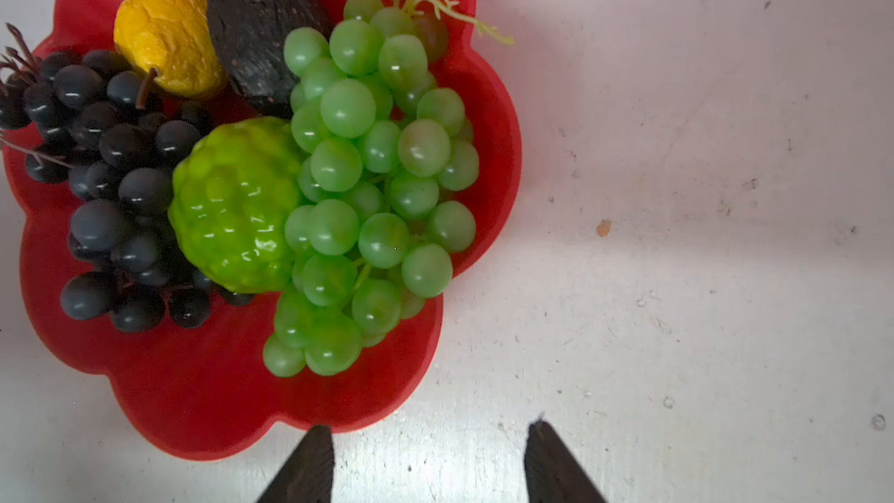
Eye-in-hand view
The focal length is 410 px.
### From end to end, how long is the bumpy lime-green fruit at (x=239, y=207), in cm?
6.4

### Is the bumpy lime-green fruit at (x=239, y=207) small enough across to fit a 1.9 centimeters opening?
no

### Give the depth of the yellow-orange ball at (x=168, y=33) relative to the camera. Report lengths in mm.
188

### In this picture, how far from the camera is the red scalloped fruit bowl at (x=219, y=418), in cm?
18.5

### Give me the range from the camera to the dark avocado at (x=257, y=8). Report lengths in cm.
17.5

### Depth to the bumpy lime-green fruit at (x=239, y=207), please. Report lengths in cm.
15.5

